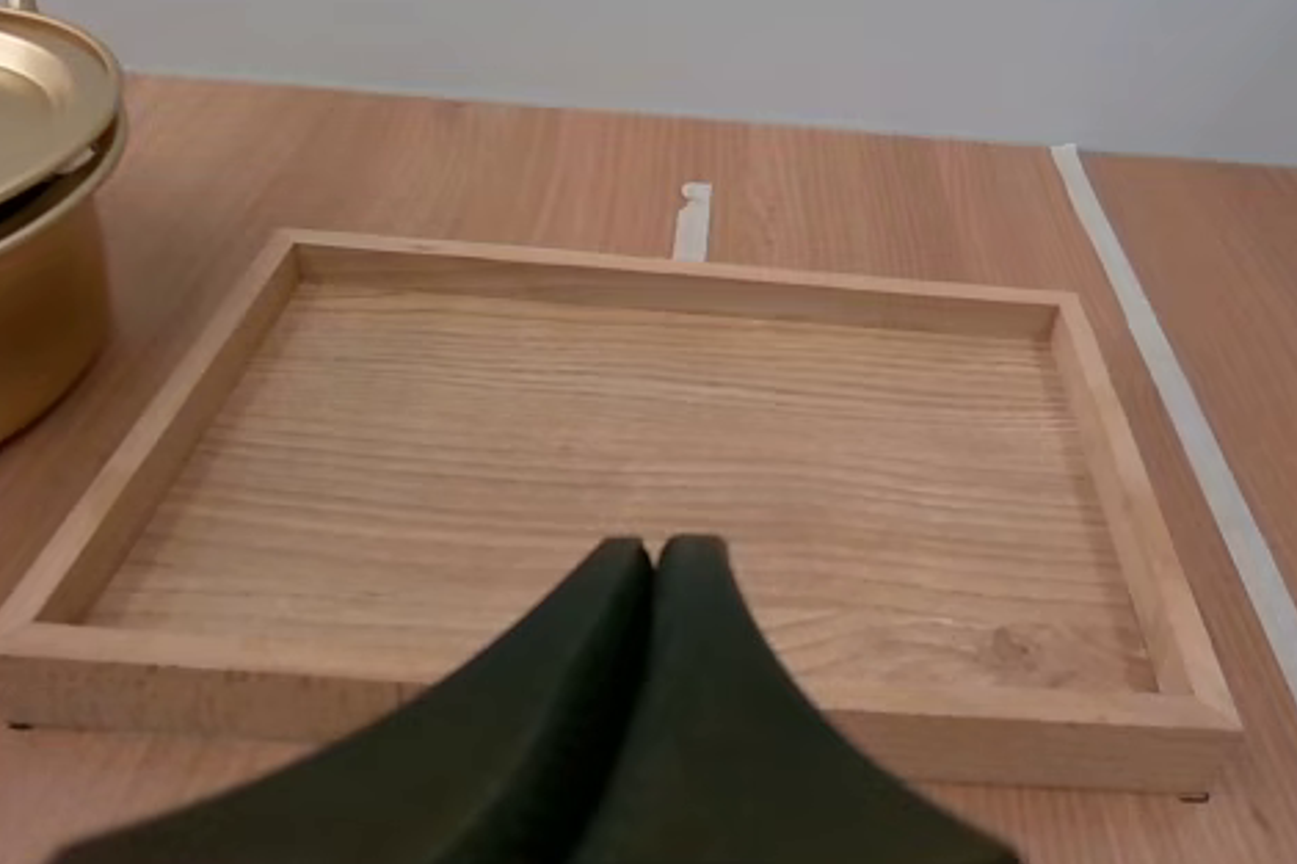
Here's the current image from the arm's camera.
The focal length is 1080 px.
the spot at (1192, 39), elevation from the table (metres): 0.056
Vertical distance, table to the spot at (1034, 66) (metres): 0.038
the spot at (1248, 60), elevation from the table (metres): 0.049
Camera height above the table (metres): 0.218
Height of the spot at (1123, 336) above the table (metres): 0.000
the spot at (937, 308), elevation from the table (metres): 0.017
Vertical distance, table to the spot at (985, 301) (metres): 0.021
